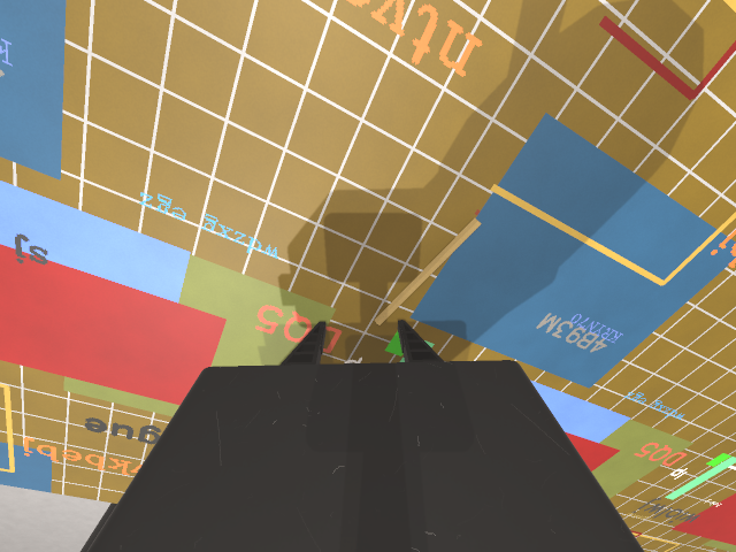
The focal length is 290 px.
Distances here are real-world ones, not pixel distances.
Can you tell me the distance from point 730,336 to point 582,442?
4.78 inches

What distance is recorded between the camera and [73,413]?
18.9 centimetres

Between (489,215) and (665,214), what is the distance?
0.297 feet

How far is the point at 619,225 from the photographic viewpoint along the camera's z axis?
0.148 metres

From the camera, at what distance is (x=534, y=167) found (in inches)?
5.22

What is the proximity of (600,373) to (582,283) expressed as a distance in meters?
0.080

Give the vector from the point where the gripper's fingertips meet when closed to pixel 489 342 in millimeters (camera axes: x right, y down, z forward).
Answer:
(78, 13, 15)

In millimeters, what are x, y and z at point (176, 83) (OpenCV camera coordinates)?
(-74, -74, 112)

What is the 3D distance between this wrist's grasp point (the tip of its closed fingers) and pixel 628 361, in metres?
0.181

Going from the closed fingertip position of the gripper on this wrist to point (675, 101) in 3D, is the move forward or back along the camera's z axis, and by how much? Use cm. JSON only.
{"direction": "back", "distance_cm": 4.1}

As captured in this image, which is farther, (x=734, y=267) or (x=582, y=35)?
(x=734, y=267)

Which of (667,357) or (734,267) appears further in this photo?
(667,357)

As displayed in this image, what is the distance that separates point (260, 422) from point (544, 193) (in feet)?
0.495

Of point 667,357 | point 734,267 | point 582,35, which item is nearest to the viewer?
point 582,35

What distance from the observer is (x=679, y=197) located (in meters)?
0.142

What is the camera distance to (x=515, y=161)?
0.131m

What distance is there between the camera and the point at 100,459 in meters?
0.212

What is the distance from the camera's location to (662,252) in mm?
156

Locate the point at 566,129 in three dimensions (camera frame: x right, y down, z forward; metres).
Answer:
(0.086, -0.064, 0.126)

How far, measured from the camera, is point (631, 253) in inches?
6.13

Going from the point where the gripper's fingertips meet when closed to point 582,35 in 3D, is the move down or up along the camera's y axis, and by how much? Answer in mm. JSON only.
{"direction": "up", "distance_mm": 120}

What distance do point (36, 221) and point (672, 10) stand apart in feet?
0.909

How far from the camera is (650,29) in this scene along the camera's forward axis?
0.365 feet

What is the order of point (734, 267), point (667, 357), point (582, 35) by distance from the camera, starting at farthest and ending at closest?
point (667, 357) → point (734, 267) → point (582, 35)

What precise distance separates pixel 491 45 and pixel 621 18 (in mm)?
49

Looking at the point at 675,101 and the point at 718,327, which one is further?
the point at 718,327

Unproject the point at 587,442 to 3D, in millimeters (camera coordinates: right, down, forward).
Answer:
(175, 133, 232)
